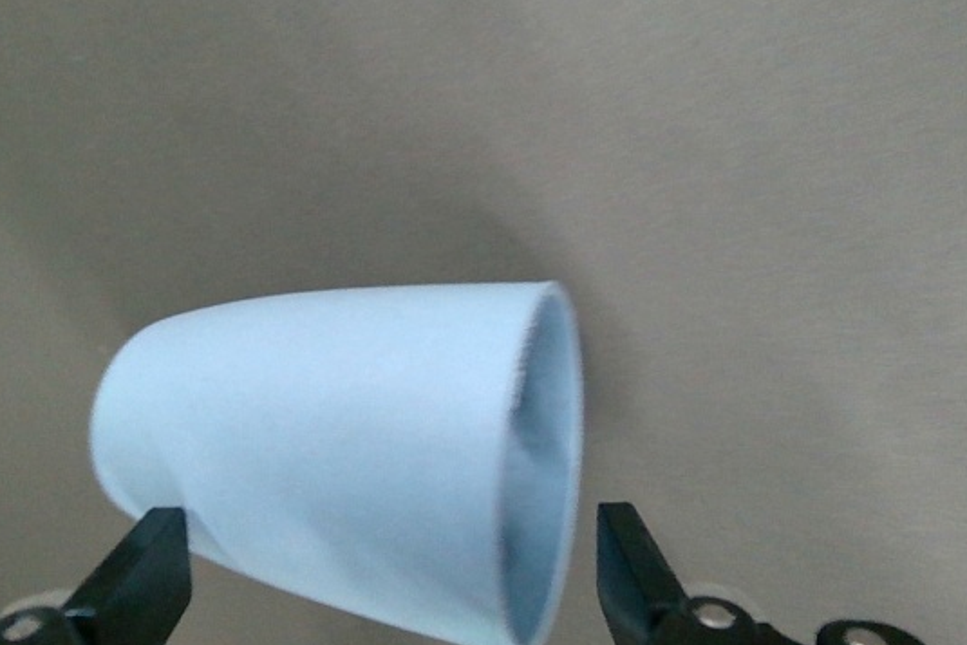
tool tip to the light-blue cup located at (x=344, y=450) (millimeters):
46
